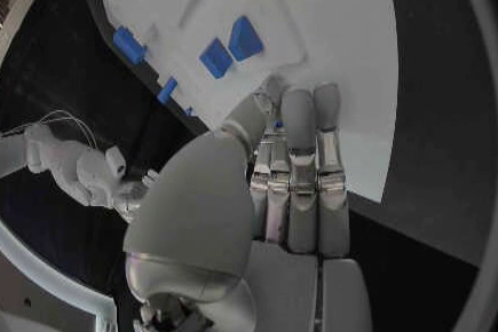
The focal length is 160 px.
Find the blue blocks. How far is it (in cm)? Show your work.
Position in the image: (247, 40)
Edges: (233, 23), (251, 57)
Size in the image = sqrt((251 - 233)^2 + (57 - 23)^2) = 38 px
True size: about 2.0 cm
Depth = focal length * true size / size in the image = 160 * 2.0 / 38 = 8.4 cm
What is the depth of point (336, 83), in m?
0.09
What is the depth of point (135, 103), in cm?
89.9
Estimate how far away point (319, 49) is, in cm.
7.7
